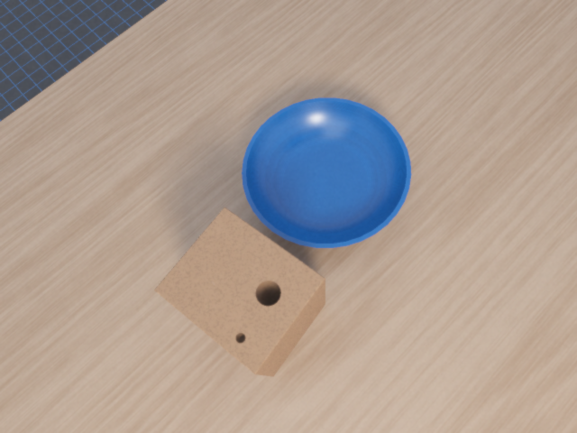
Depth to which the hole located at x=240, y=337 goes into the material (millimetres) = 9
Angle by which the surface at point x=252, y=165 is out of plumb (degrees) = 36
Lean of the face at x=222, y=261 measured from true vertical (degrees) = 90
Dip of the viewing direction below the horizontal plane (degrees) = 68
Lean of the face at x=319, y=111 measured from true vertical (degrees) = 39
